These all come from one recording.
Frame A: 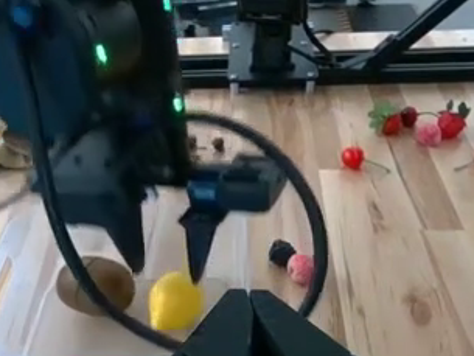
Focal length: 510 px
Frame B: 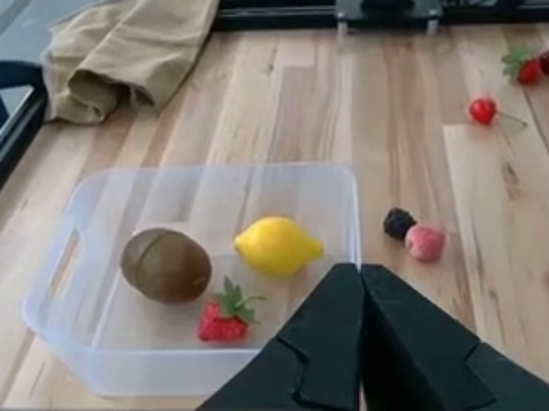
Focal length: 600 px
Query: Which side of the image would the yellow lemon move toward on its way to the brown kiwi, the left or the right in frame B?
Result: left
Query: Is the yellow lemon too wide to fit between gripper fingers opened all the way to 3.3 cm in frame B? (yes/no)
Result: yes
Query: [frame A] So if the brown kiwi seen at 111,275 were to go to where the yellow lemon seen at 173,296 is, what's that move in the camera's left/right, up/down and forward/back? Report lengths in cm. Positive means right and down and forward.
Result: (5.2, 1.6, -0.7)
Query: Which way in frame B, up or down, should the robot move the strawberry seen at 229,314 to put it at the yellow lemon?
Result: up
